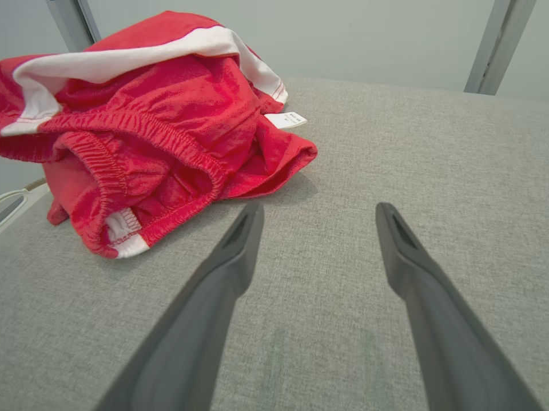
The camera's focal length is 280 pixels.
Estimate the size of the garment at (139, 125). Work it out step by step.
Actual span: about 21.6 cm
Opposite edges: (44, 169), (268, 66)
Apparent span = sqrt((268 - 44)^2 + (169 - 66)^2) = 247 px
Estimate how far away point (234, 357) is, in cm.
14.6
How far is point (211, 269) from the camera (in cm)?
7.4
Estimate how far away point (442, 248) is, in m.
0.187
